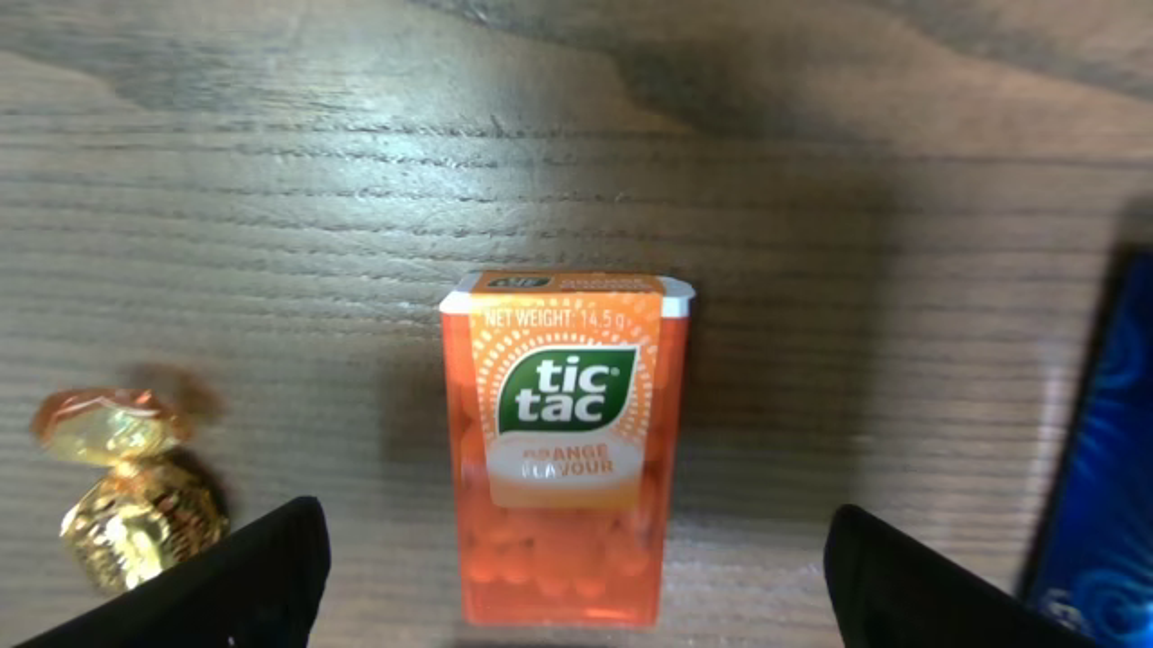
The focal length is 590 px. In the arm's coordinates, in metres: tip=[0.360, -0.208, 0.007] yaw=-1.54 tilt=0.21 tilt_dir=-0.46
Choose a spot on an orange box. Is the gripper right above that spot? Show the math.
Orange box: pixel (562, 339)
Going straight down, the gripper lands at: (565, 541)
Error right in the picture: about 0.000 m
Error up in the picture: about 0.035 m
Picture right, in the arm's axes = (cos(yaw), sin(yaw)) = (cos(-1.54), sin(-1.54)) = (0.031, -1.000)
Picture up, in the arm's axes = (-sin(yaw), cos(yaw)) = (1.000, 0.031)
Move = error right * picture right + error up * picture up = 0.000 * (0.031, -1.000) + 0.035 * (1.000, 0.031) = (0.035, 0.001) m
New position = tip + move = (0.360, -0.208) + (0.035, 0.001) = (0.395, -0.207) m
Distance to move = sqrt(0.035^2 + 0.001^2) = 0.035 m
Lined up (within 0.02 m)? 0.035 >= 0.02, so no
